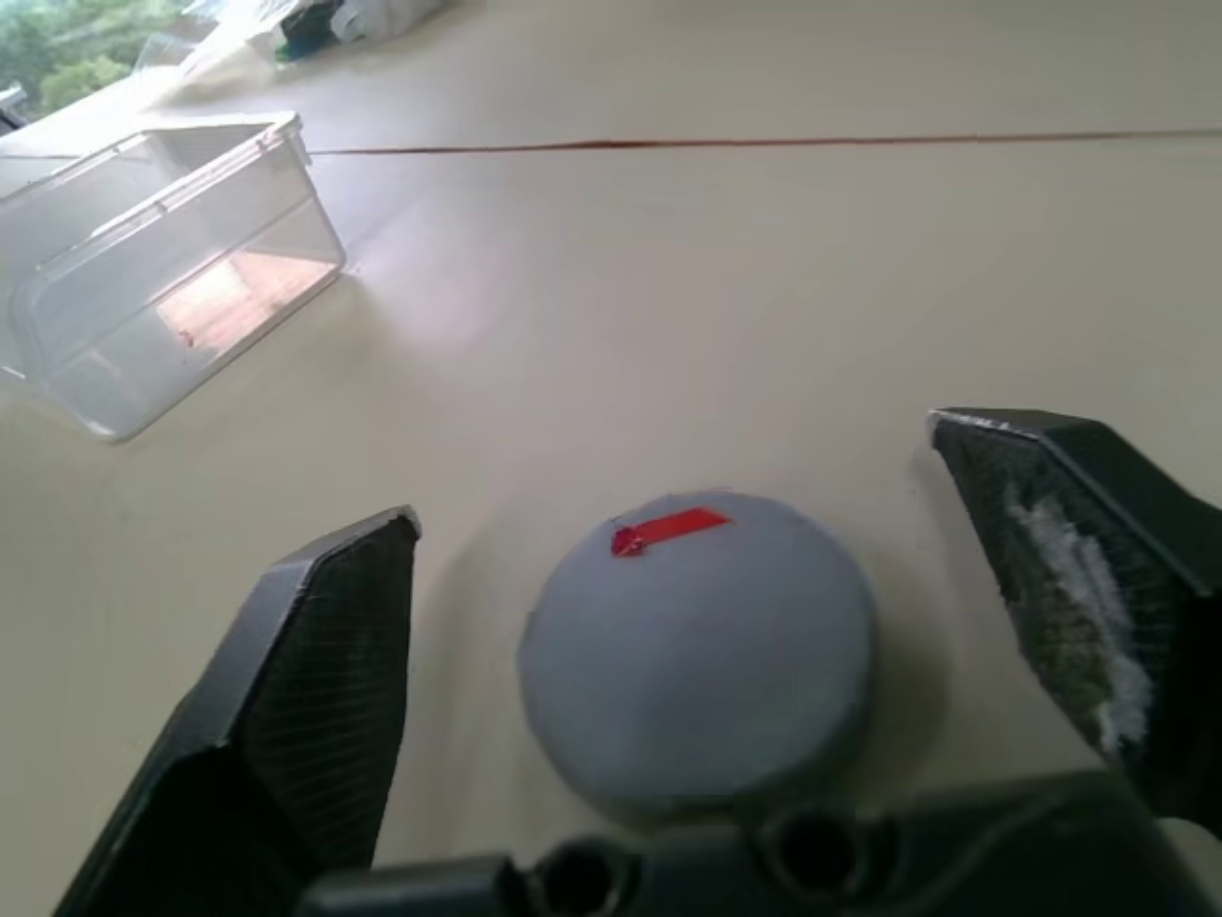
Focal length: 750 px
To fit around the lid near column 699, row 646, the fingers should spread 4.3 cm.
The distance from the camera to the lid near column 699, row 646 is 8.5 cm.
